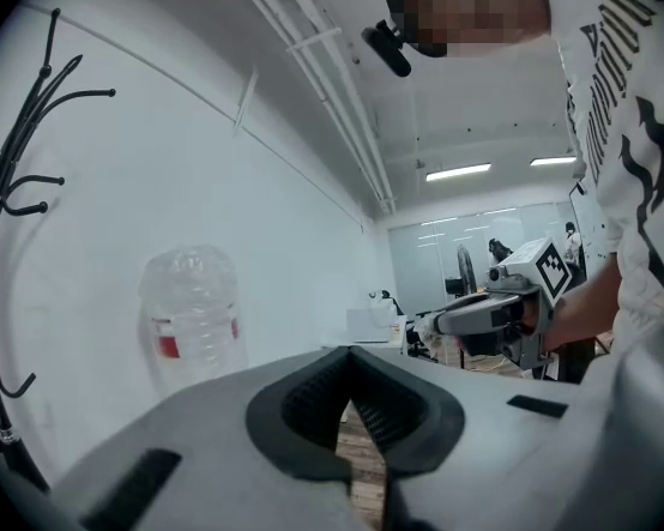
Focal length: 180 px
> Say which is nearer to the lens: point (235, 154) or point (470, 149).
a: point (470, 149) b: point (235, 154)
b
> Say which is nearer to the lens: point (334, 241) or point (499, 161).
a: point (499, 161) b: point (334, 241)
b
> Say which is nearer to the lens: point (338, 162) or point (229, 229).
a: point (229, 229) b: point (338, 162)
a
